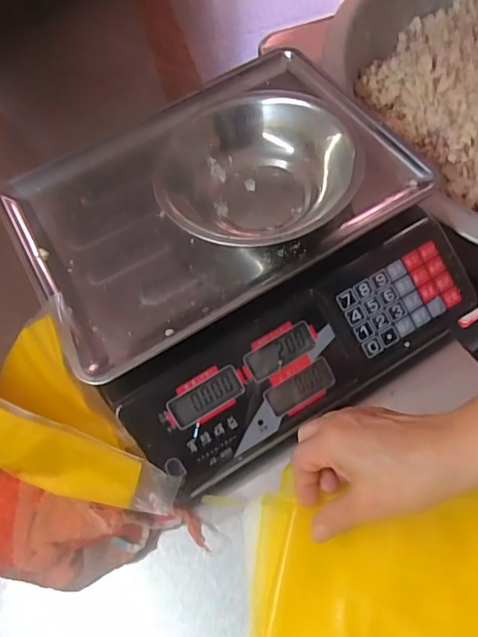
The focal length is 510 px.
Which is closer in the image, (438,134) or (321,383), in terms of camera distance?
(321,383)

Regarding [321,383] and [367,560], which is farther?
[321,383]

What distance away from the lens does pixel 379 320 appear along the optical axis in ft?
1.422

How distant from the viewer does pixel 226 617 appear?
0.392 meters

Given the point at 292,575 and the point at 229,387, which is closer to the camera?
the point at 292,575

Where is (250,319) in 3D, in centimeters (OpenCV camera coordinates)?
(0.9, 0.1, 40.8)

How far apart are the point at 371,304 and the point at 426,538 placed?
0.182 meters

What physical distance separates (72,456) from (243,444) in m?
0.132

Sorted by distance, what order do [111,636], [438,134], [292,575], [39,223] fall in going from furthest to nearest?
[438,134], [39,223], [111,636], [292,575]

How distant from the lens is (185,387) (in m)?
0.401

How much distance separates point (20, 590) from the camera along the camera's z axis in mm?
411

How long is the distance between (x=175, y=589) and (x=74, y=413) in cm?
16.1

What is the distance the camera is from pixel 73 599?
0.413m

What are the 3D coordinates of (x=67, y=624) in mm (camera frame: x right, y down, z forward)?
(-136, 242, 406)

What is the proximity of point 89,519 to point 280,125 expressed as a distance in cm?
36.4

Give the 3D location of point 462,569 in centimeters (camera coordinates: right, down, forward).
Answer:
(15.2, 17.1, 35.1)

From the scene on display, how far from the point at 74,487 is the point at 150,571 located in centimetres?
9.9

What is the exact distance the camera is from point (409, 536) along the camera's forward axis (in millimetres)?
363

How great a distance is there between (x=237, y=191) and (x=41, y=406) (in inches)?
9.62

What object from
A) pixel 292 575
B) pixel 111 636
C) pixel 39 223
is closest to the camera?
pixel 292 575

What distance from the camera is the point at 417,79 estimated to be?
654mm

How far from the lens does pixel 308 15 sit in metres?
2.547

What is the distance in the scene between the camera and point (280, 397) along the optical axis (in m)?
0.417
